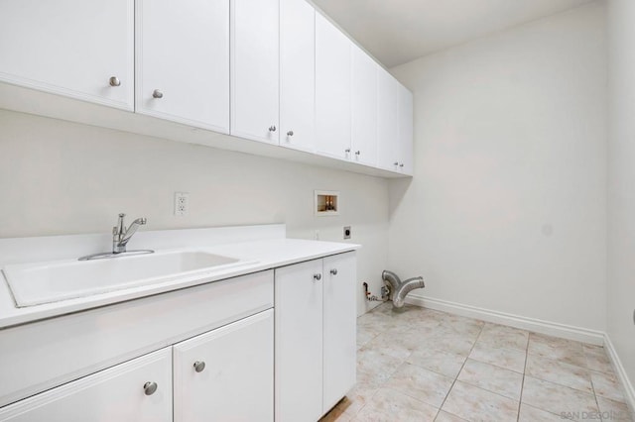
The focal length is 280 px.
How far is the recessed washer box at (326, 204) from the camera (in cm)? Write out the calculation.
Endpoints: (326, 191), (326, 215)
Actual size ≈ 20.3 cm
Size in pixels = 215 - 191 = 24 px
Depth = focal length * actual size / size in pixels = 280 * 20.3 / 24 = 236.8 cm
